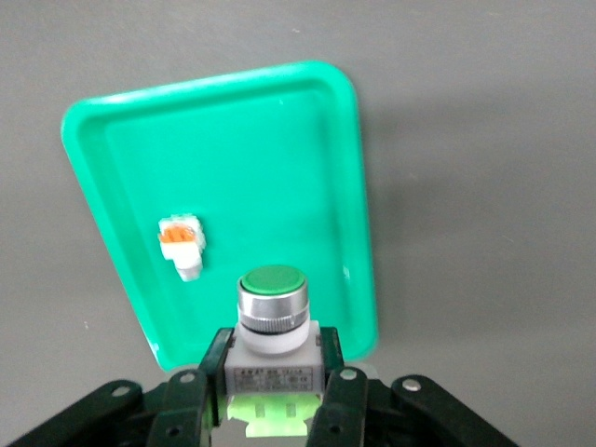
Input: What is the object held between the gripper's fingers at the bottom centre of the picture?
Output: It is a push button switch with a metallic ring.
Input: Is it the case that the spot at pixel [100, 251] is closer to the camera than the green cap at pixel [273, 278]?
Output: Nope.
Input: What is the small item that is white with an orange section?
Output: It appears to be a small plastic connector.
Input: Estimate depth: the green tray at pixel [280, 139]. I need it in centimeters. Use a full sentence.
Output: From where the picture was taken, the green tray at pixel [280, 139] is about 34.6 cm away.
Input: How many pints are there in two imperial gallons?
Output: Sixteen pints
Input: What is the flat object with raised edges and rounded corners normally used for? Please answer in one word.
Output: Holding
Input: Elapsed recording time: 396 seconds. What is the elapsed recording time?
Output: The elapsed recording time is 396 seconds.
